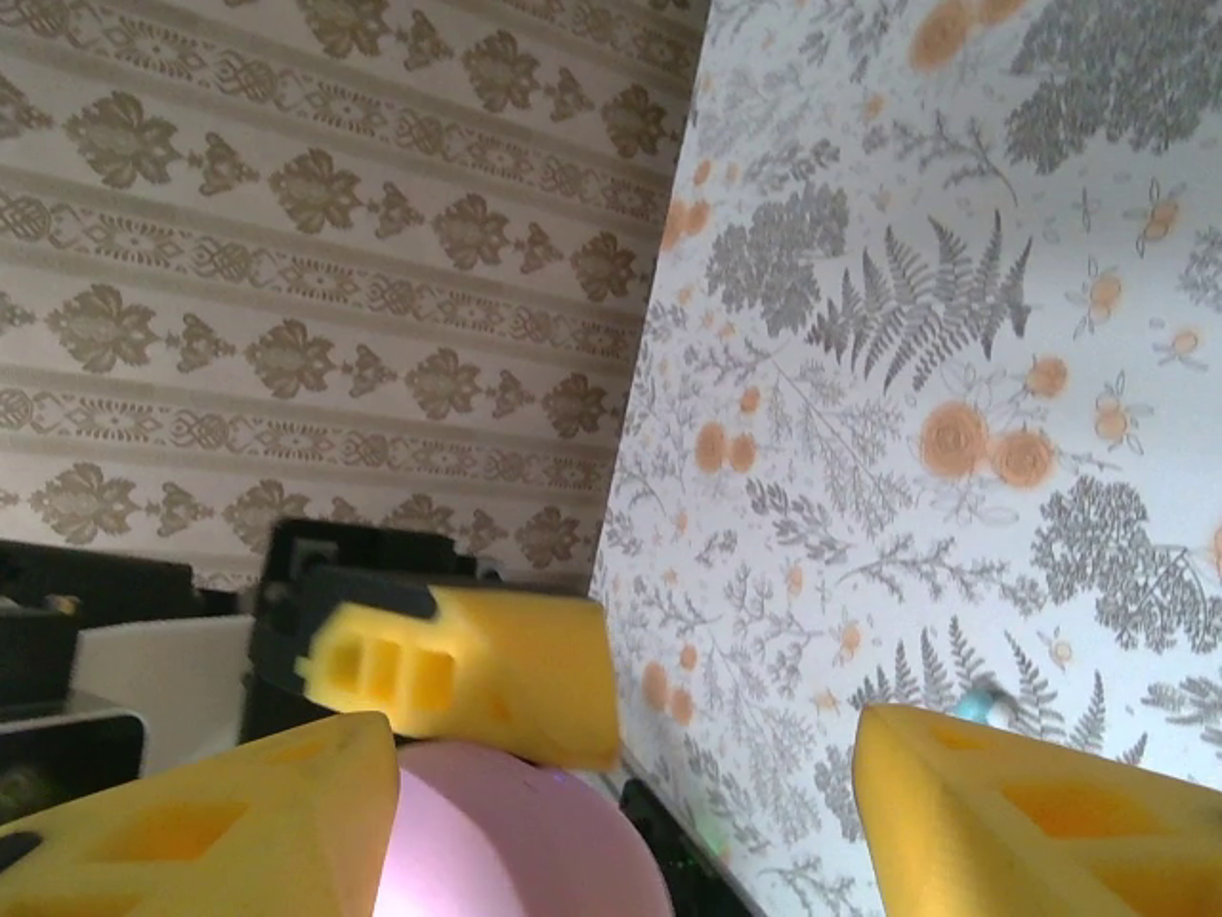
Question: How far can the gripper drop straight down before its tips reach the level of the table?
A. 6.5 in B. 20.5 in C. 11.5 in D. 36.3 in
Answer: C. 11.5 in

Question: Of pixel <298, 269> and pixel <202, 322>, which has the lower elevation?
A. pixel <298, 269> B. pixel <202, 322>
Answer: A. pixel <298, 269>

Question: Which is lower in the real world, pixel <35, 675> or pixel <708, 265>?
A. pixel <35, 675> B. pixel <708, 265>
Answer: B. pixel <708, 265>

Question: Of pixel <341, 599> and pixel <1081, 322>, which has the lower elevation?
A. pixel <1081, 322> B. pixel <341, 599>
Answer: A. pixel <1081, 322>

